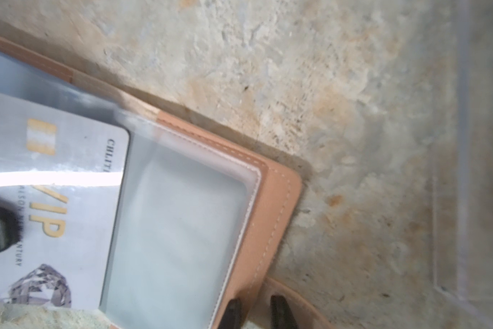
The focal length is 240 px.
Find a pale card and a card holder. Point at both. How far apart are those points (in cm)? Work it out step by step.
Pale card: at (72, 240), depth ~ 10.7 cm
Card holder: at (277, 210), depth ~ 8.9 cm
Difference across the image ~ 9.1 cm
Depth difference = 10.7 - 8.9 = 1.8 cm
Total distance = sqrt(difference across the image**2 + depth difference**2) = sqrt(9.1**2 + 1.8**2) = 9.3 cm
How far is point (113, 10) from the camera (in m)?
0.10
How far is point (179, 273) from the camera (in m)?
0.11
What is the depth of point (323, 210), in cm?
8.9
